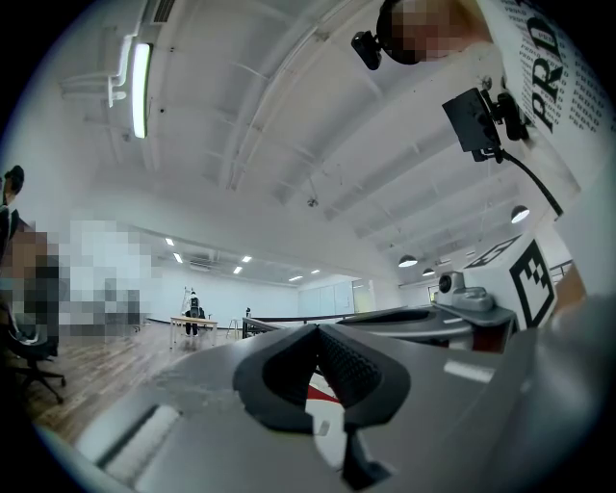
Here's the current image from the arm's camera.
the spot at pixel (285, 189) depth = 2.89 metres.
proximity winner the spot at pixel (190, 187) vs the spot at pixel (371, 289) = The spot at pixel (190, 187).
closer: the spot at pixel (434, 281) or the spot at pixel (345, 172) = The spot at pixel (345, 172).
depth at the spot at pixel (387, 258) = 5.52 metres.
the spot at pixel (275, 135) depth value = 1.81 metres.
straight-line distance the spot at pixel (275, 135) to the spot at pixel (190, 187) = 1.73 metres.
